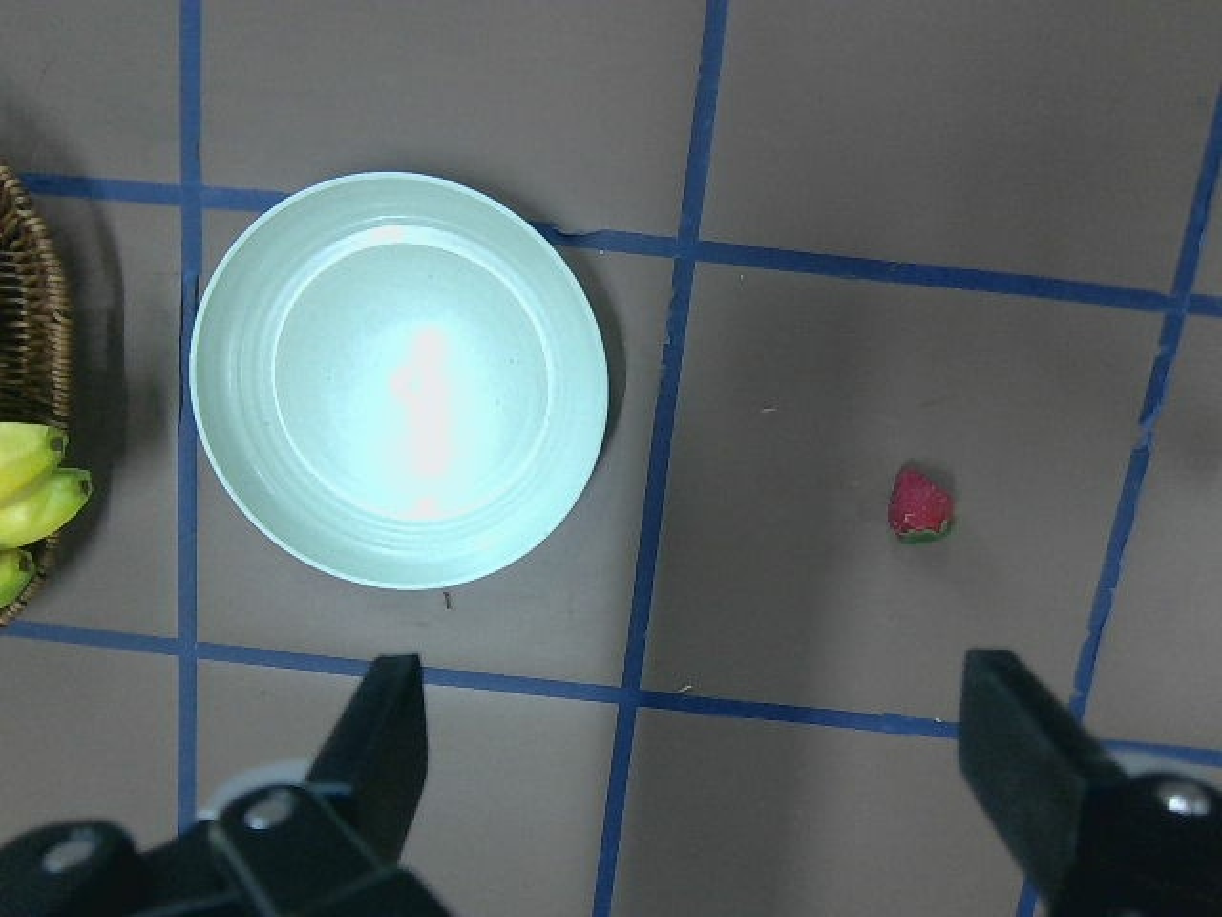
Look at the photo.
Would a positive result for the width of the red strawberry at <923, 507> minus the width of the pale mint plate at <401, 362> indicate a calculation mistake?
yes
Would it be a mistake to say the pale mint plate at <401, 362> is bigger than the red strawberry at <923, 507>?
no
